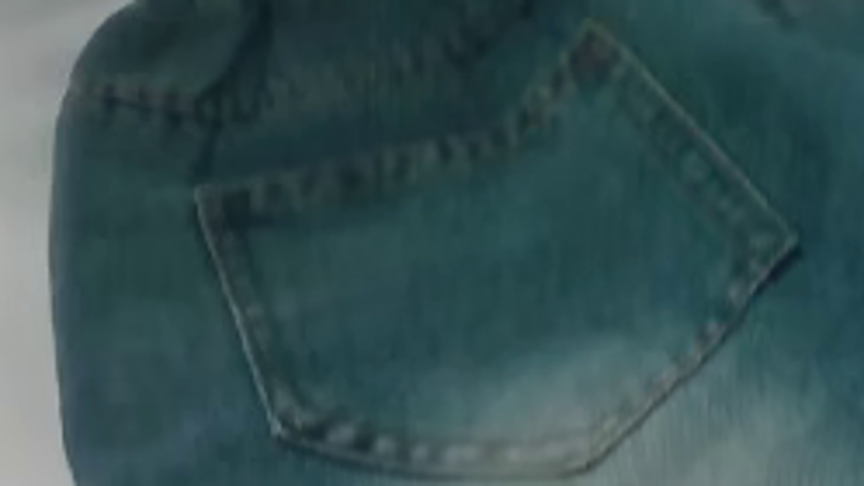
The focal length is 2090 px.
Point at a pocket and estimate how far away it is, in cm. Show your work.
Location: (484, 300)
Opposite edges: (258, 385), (744, 181)
Apparent size = sqrt((744 - 258)^2 + (385 - 181)^2) = 527 px
True size: about 11.6 cm
Distance from the camera = focal length * true size / apparent size = 2090 * 11.6 / 527 = 46.0 cm
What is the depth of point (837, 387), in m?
0.408
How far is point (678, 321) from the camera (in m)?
0.440
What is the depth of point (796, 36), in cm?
49.9
